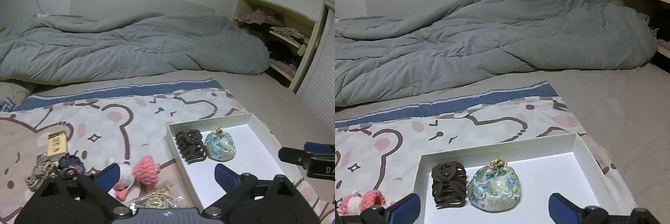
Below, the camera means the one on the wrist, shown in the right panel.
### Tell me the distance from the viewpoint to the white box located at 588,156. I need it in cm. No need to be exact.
It's 37 centimeters away.

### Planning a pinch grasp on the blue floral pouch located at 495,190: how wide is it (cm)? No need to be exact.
Looks like 9 centimeters.

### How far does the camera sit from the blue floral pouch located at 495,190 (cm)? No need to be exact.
About 35 centimeters.

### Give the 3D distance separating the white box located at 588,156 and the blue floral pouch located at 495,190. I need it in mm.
About 180 millimeters, straight-line.

